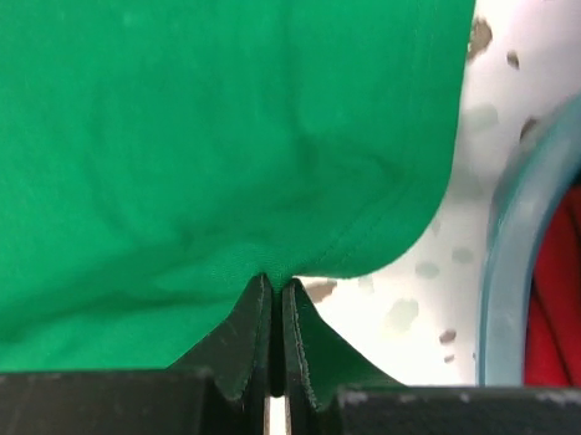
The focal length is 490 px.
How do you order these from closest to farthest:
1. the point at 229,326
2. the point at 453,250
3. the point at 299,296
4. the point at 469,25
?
the point at 229,326 → the point at 299,296 → the point at 469,25 → the point at 453,250

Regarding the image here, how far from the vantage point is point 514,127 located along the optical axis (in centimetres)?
19.4

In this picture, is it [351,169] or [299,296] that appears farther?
[351,169]

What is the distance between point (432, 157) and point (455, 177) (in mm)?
15

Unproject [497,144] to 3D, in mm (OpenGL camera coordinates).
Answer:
(82, 29, -196)

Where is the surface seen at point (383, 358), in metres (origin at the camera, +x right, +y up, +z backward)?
(0.044, -0.067, -0.232)

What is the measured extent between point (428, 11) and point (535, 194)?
0.289ft

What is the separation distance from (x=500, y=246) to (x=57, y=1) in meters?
0.170

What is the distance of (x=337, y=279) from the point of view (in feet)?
0.713

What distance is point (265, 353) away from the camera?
8.9cm

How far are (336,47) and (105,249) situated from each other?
0.391 ft

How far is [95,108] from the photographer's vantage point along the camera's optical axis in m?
0.186

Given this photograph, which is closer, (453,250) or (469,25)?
(469,25)

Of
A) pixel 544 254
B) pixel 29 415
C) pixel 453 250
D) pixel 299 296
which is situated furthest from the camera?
pixel 453 250

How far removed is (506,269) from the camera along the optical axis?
0.131 metres

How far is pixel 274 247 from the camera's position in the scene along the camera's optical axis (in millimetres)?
194

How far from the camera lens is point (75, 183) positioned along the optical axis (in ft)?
0.628

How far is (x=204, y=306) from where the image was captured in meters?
0.197

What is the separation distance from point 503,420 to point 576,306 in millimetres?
136

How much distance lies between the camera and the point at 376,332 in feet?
0.744

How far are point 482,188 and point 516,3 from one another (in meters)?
0.070

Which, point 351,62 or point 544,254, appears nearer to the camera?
point 544,254

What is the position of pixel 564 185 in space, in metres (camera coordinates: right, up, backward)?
(0.069, 0.008, -0.125)
